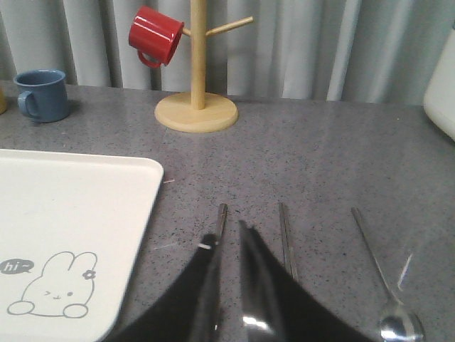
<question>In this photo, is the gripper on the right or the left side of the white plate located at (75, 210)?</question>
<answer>right</answer>
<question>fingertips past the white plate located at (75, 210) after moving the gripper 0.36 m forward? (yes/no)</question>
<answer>Yes.</answer>
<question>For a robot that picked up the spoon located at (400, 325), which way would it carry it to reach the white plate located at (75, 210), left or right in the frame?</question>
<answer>left</answer>
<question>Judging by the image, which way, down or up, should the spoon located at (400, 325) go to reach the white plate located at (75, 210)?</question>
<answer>up</answer>
